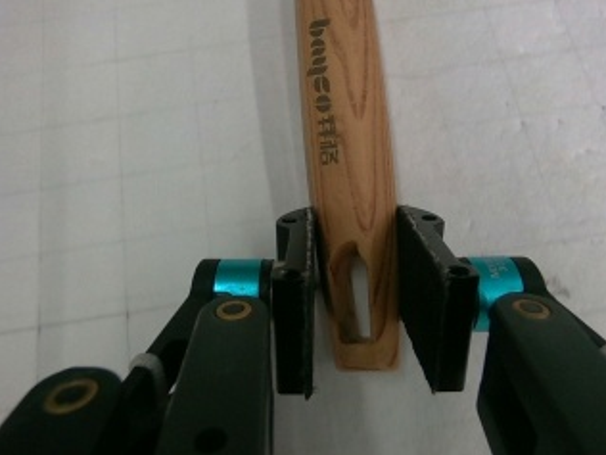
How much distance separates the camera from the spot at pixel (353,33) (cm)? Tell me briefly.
Seen from the camera, the spot at pixel (353,33) lies at a depth of 9.6 cm.
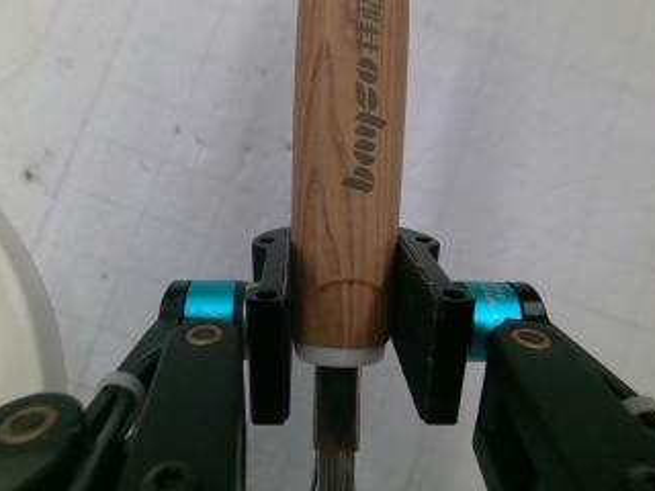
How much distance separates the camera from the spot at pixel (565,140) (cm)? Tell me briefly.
Seen from the camera, the spot at pixel (565,140) lies at a depth of 16.1 cm.
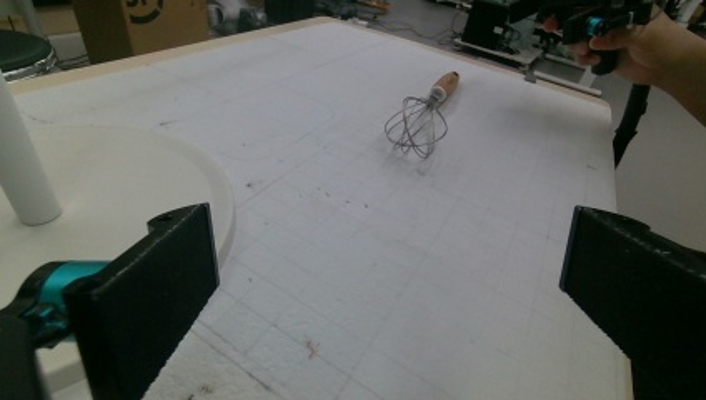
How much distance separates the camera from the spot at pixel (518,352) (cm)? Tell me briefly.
Seen from the camera, the spot at pixel (518,352) lies at a depth of 19.6 cm.
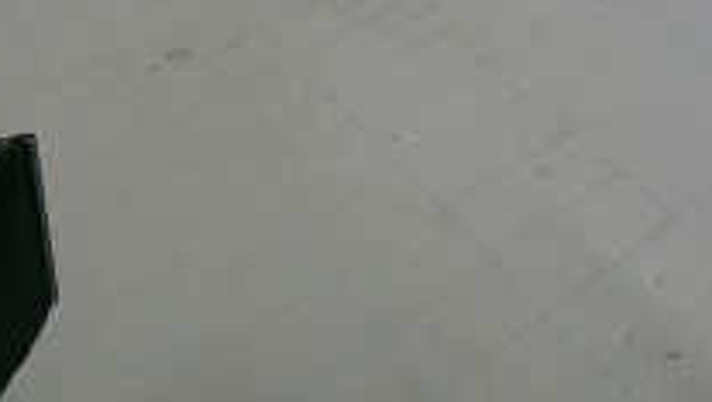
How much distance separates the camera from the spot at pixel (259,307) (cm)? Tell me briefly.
Seen from the camera, the spot at pixel (259,307) lies at a depth of 19.4 cm.
